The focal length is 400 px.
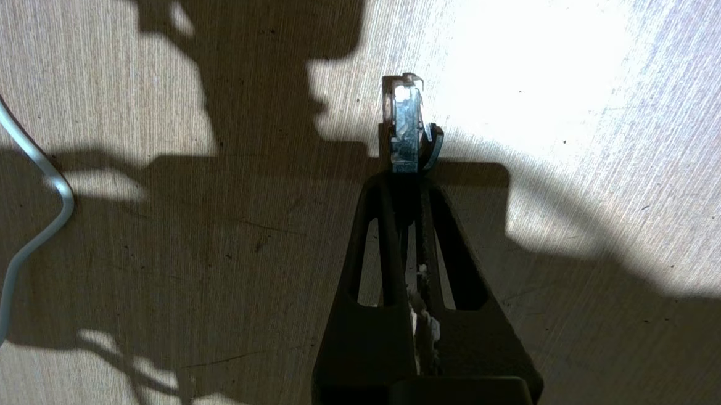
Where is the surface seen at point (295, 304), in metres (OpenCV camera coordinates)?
(-0.025, 0.039, 0.153)

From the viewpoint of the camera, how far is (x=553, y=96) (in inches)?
4.38

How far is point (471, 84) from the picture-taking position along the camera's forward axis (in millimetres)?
114

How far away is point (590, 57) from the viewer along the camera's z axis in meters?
0.105

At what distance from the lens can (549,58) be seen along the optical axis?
107 mm

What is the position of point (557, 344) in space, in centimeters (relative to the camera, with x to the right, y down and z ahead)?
(7.6, 5.5, 15.2)

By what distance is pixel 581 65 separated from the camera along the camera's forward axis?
0.349 feet

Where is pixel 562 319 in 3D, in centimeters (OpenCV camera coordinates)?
(7.5, 4.4, 14.7)

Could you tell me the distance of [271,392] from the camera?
17.1 centimetres

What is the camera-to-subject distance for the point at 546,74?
10.9cm

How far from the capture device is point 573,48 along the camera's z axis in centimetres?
10.5

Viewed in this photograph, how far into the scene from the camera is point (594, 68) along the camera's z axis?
0.106m
